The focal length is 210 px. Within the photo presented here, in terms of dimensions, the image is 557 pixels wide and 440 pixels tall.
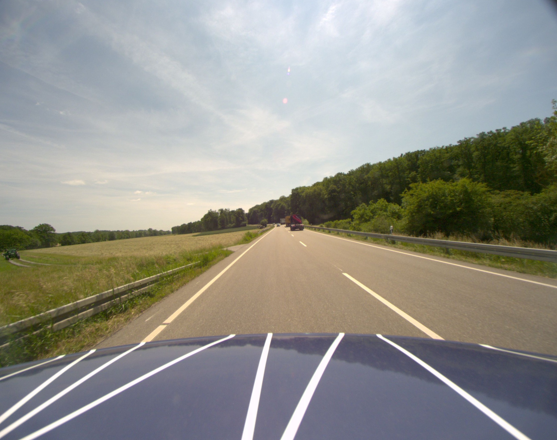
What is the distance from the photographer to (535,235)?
62.2ft

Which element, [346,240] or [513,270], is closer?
[513,270]

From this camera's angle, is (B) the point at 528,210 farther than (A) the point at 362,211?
No

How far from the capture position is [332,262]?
8.85 metres

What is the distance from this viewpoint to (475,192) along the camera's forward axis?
68.7 ft

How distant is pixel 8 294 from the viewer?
45.9 feet

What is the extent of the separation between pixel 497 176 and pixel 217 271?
373 ft

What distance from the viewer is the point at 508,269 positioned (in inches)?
259

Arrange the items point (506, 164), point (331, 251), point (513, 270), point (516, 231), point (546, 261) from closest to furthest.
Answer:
point (546, 261)
point (513, 270)
point (331, 251)
point (516, 231)
point (506, 164)

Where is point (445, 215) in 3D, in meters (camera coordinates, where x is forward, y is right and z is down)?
(19.42, 14.71, -0.38)

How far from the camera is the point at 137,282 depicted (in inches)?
168

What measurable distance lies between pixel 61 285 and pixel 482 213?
34.6 meters

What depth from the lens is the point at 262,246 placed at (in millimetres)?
16475

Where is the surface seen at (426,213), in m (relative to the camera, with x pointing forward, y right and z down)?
(19.43, 13.09, -0.53)

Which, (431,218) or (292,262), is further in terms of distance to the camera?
(431,218)

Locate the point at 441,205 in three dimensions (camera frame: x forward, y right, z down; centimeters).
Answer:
(1954, 1440, -122)

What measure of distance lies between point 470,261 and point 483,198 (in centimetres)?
1892

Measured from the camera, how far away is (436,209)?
65.8 feet

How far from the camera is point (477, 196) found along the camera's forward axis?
2020 centimetres

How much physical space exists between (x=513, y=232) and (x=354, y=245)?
685 inches

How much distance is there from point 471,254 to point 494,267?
669 mm

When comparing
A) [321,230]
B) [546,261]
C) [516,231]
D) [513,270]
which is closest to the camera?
[546,261]

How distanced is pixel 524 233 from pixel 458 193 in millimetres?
6173
